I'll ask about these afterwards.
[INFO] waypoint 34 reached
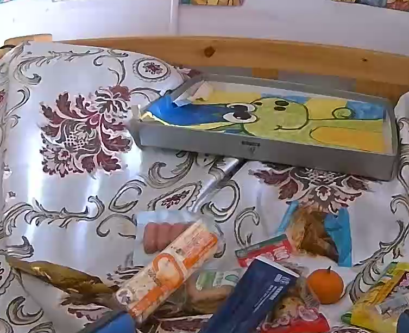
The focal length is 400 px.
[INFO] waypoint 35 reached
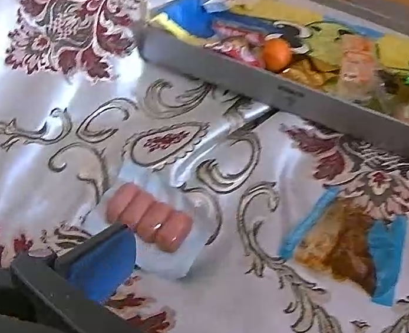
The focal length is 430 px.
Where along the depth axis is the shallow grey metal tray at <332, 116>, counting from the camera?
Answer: about 37.3 centimeters
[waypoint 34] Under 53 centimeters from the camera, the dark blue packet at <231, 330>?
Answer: yes
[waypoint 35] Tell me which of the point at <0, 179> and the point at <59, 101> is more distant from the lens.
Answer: the point at <59, 101>
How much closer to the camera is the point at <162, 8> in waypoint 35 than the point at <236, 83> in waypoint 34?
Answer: 30.1 centimeters
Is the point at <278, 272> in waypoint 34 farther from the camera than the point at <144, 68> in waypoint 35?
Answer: no
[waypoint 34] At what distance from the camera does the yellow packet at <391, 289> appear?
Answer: about 33.8 centimeters
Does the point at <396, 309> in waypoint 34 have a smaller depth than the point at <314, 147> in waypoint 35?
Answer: yes
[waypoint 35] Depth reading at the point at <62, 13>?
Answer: about 44.8 centimeters
